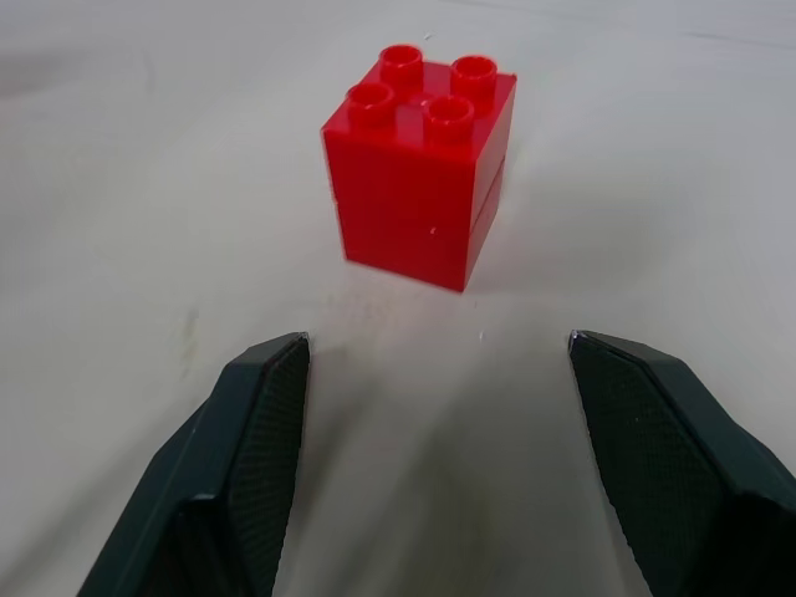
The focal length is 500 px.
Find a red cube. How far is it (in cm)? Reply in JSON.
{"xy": [422, 180], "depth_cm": 9.5}
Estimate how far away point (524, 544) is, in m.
0.082
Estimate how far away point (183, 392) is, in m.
0.102
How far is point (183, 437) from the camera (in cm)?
6.5
